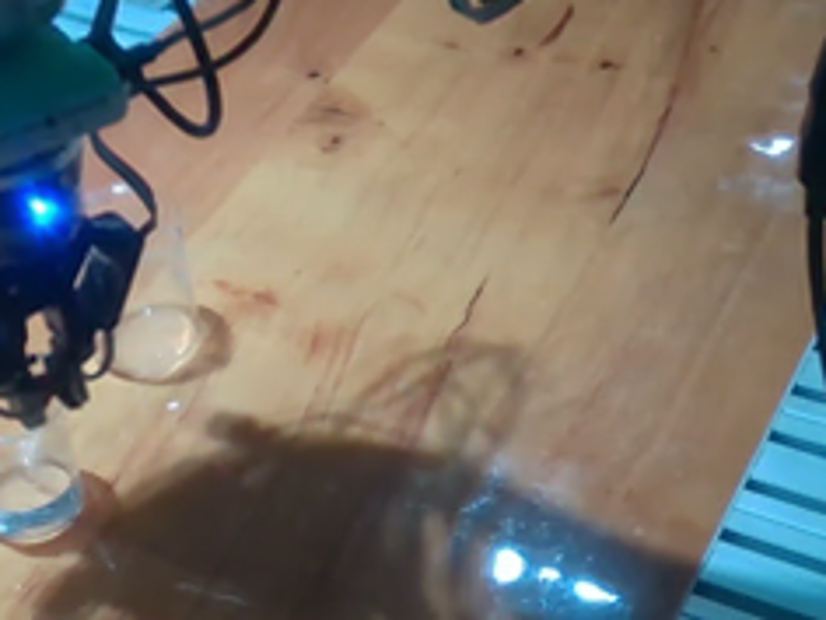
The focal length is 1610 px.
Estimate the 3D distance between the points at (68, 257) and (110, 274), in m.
0.033
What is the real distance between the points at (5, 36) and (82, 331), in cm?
20.5
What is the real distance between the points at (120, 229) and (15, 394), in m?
0.105
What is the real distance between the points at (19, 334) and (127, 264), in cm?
6.9
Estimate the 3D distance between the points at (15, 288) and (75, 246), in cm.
4.0
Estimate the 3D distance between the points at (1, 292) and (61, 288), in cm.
3.3
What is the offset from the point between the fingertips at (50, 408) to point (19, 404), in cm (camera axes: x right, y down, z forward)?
-1.1, -0.1, -2.4
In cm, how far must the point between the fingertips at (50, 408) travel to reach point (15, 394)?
3.3
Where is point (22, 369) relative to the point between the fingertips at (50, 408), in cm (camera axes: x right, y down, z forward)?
-0.4, -1.8, -4.6
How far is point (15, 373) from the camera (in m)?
0.846
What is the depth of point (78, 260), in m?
0.829
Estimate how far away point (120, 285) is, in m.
0.856
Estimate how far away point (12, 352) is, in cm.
83.6
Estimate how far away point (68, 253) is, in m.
0.822
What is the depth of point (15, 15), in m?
0.676
